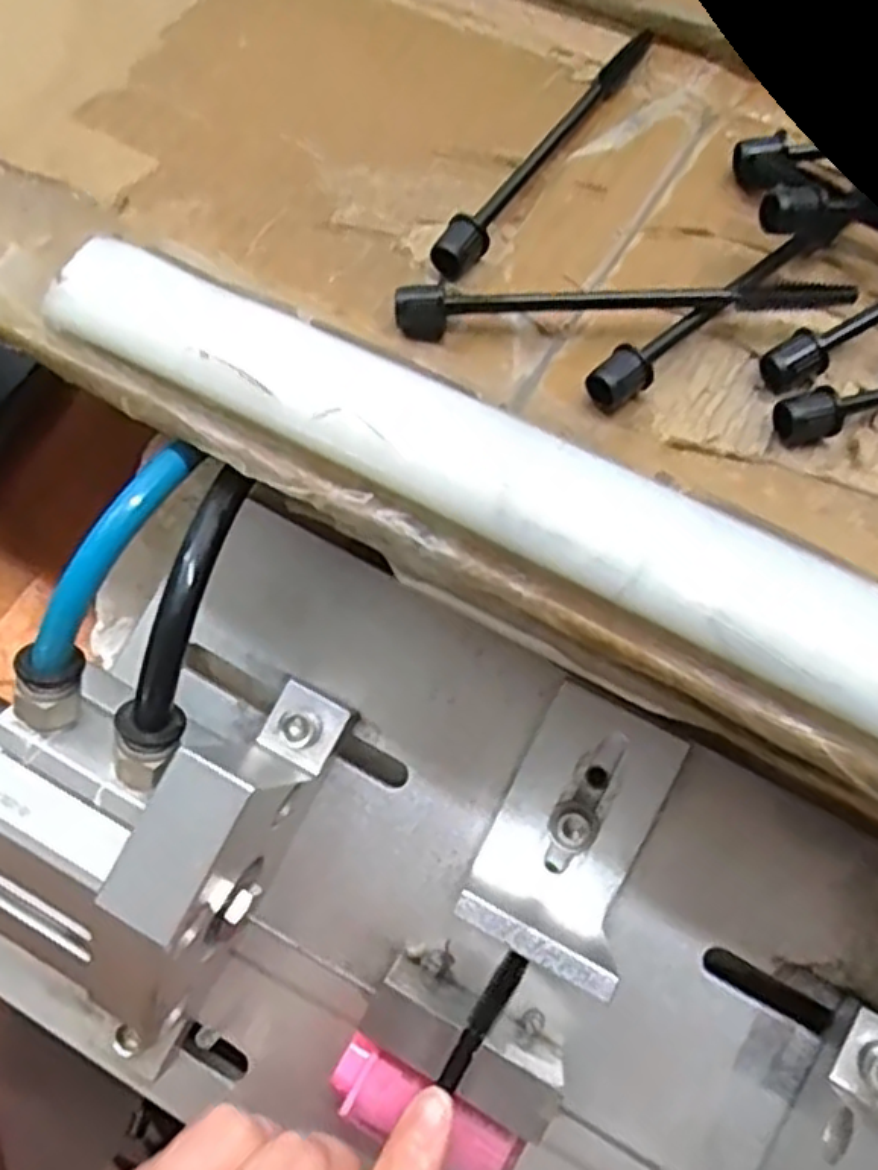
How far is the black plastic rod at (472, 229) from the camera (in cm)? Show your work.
Edges: (644, 30), (440, 281)
Actual size ≈ 8.2 cm
Size in pixels = √((644 − 440)² + (281 − 30)²) = 323 px
Focal length ≈ 930 px
Distance from the camera = focal length × actual size / size in pixels = 930 × 8.2 / 323 = 23.6 cm
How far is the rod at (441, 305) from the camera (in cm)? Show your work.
Edges: (394, 305), (856, 302)
Actual size ≈ 10.4 cm
Size in pixels = √((856 − 394)² + (305 − 302)²) = 462 px
Distance from the camera = focal length × actual size / size in pixels = 930 × 10.4 / 462 = 20.9 cm
